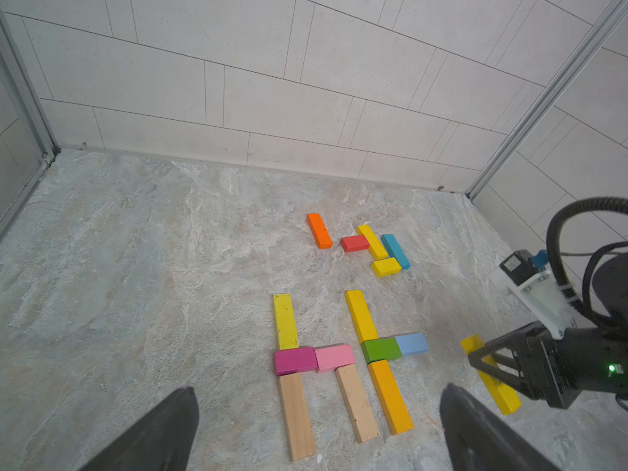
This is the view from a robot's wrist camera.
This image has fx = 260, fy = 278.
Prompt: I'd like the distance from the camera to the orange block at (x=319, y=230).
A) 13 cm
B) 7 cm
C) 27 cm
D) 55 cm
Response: D

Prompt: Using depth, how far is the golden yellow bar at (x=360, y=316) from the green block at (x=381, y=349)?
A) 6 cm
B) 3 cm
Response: A

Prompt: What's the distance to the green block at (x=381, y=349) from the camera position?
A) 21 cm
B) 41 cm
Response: B

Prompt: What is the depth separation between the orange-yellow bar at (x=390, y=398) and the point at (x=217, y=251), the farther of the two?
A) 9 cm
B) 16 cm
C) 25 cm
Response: A

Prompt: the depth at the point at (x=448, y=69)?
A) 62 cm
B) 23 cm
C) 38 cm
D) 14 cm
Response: A

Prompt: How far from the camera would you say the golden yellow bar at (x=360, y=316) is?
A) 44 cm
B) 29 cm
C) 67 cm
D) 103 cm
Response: A

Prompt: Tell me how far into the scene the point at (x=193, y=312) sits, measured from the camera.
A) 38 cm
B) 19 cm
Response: A

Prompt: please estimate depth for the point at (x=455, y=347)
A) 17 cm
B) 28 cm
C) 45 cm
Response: C

